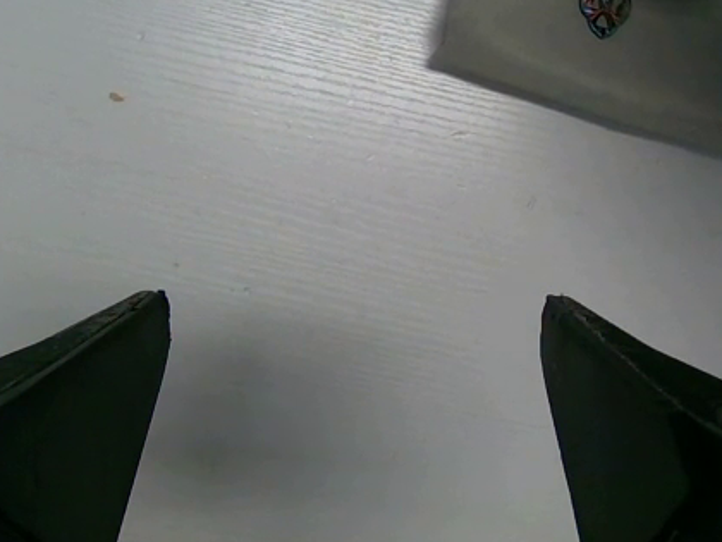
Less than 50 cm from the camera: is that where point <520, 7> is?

Yes.

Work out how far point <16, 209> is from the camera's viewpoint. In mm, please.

Depth: 302 mm.

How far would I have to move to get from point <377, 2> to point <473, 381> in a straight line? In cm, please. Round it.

Just about 19 cm.

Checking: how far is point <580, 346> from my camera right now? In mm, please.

Roughly 120 mm from the viewpoint.

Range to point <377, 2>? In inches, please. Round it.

Somewhere near 12 in.

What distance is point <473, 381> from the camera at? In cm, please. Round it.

Approximately 34 cm.

